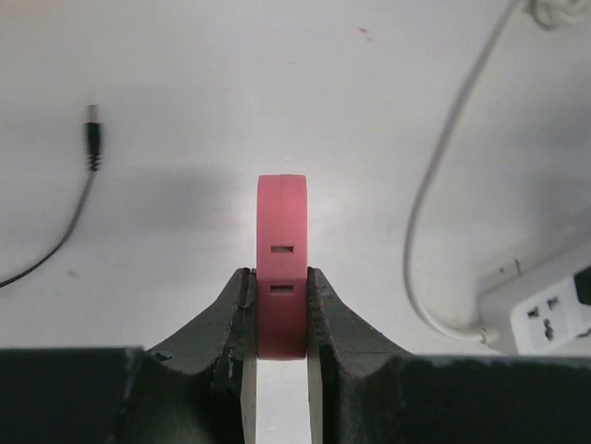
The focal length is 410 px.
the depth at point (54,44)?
22.1 cm.
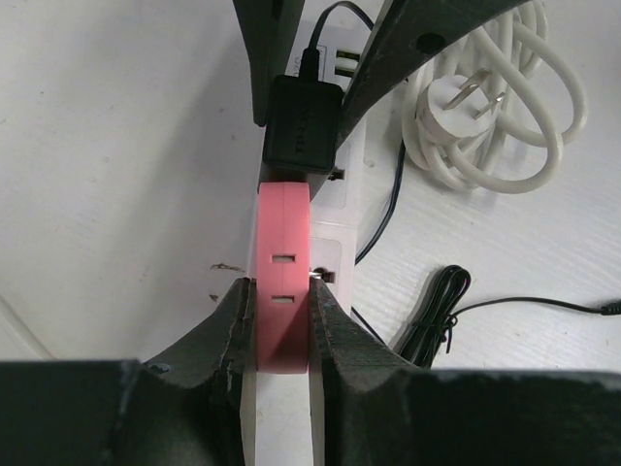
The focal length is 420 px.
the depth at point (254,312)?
11.4 cm.
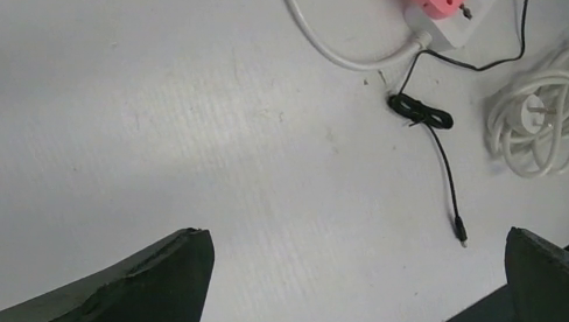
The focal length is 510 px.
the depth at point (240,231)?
37.6 cm.
